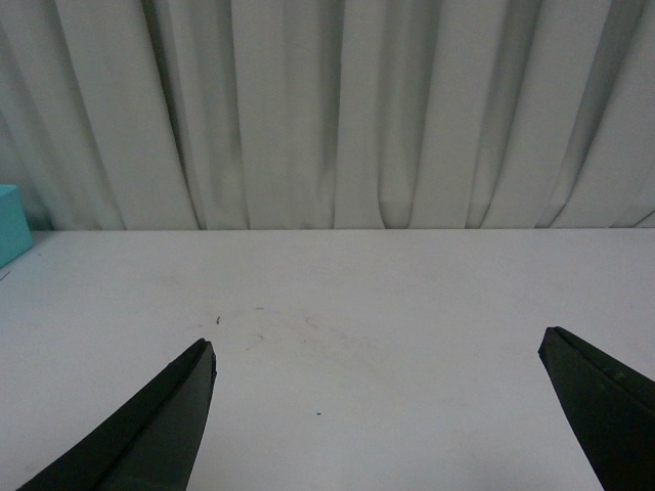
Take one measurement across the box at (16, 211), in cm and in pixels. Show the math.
Physical size ≈ 10.6 cm
Edges: (16, 186), (16, 258)
Size in pixels = 258 − 186 = 72 px
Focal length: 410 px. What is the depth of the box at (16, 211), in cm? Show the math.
Distance = focal length × physical size / size in pixels = 410 × 10.6 / 72 = 60.4 cm
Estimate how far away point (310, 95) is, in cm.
54.2
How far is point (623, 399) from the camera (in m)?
0.07
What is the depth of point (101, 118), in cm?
55.1
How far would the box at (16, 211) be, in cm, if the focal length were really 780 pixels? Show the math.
Distance = focal length × physical size / size in pixels = 780 × 10.6 / 72 = 114.8 cm
